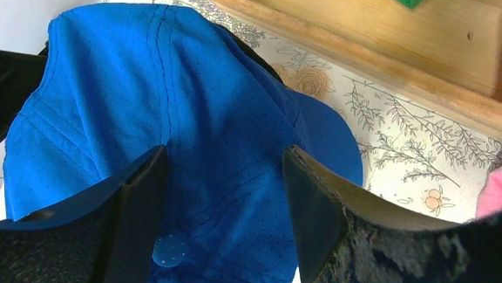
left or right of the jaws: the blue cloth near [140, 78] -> Left, no doubt.
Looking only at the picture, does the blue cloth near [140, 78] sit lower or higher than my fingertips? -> In the picture, the blue cloth near [140, 78] appears higher than the fingertips.
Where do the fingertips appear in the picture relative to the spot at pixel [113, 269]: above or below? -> The fingertips appear above the spot at pixel [113, 269] in the picture.
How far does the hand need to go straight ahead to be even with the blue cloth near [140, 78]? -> Looks like 27 mm.
